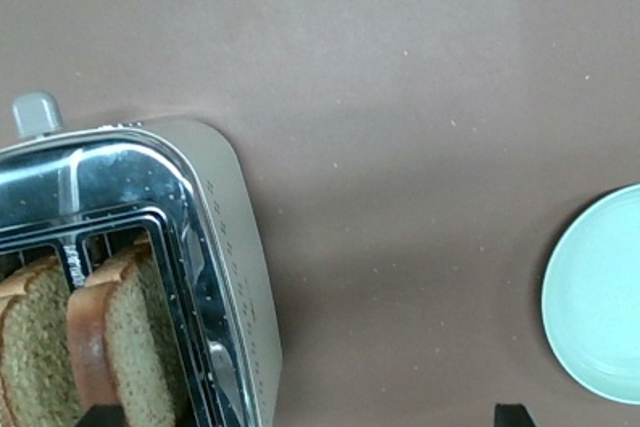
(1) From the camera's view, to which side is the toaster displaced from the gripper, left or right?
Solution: left
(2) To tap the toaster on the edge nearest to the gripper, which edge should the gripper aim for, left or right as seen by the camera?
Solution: right
